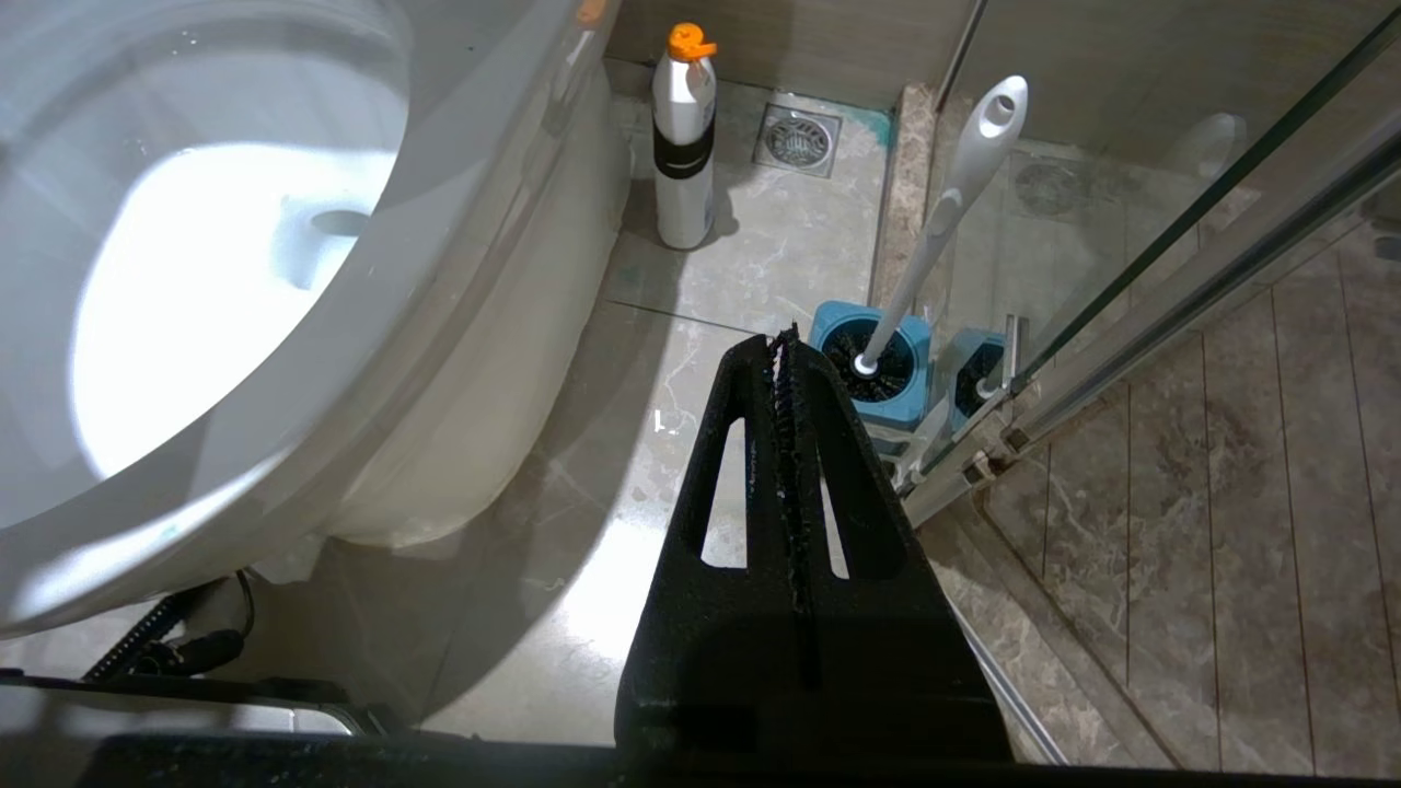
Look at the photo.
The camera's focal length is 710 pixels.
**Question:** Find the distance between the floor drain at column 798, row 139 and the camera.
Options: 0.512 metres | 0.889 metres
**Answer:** 0.889 metres

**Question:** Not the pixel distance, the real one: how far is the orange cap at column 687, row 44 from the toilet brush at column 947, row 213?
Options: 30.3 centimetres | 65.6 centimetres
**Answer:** 30.3 centimetres

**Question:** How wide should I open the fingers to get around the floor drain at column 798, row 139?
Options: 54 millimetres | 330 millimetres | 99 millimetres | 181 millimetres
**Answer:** 99 millimetres

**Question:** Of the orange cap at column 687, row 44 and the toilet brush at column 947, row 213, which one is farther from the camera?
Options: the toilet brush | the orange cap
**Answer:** the orange cap

